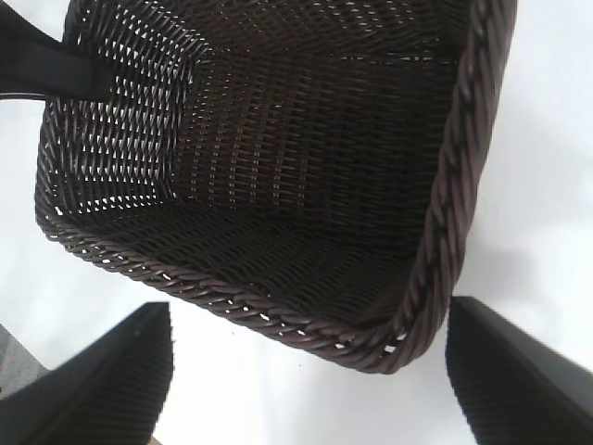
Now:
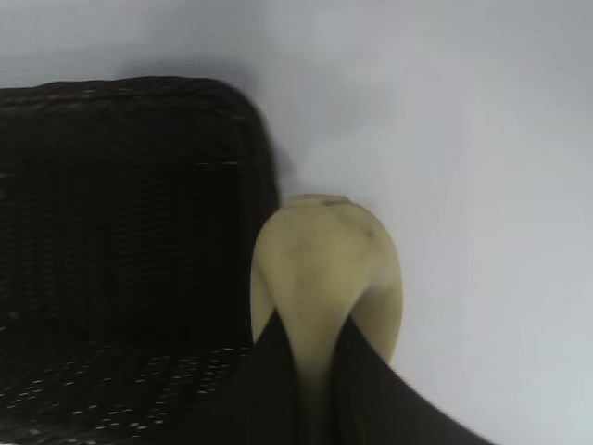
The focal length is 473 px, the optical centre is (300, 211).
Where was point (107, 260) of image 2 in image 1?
[267, 157]
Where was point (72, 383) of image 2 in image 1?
[212, 256]
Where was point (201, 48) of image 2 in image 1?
out of view
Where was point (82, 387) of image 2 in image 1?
[221, 260]
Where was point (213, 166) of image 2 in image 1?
[399, 65]
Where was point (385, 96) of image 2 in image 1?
out of view
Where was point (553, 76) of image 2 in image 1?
out of view
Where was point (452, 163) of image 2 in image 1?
out of view
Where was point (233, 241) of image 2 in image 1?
[404, 151]
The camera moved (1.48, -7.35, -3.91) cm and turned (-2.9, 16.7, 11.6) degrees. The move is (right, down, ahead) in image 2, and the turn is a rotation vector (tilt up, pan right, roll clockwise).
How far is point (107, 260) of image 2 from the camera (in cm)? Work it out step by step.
In image 1: (267, 157)
Lens distortion: small
With the camera's turn undone = (267, 157) rotated by (2.9, -16.7, -11.6) degrees = (108, 151)
Shift in y = 151 - 260 = -109 px
Pixels from centre = 151 - 211 = -60 px
Depth = (focal length · move down - pixels from centre · move ahead) / shift = (473 · (-7.35) - (-60) · (-3.91)) / (-109) = (-3476.55 - 234.6) / (-109) = -3711.15 / (-109) = 34.0 cm
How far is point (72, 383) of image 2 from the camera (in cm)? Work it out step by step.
In image 1: (212, 256)
Lens distortion: small
With the camera's turn undone = (212, 256) rotated by (2.9, -16.7, -11.6) degrees = (68, 269)
Shift in y = 269 - 383 = -114 px
Pixels from centre = 269 - 211 = 58 px
Depth = (focal length · move down - pixels from centre · move ahead) / shift = (473 · (-7.35) - 58 · (-3.91)) / (-114) = (-3476.55 - (-226.78)) / (-114) = -3249.77 / (-114) = 28.5 cm
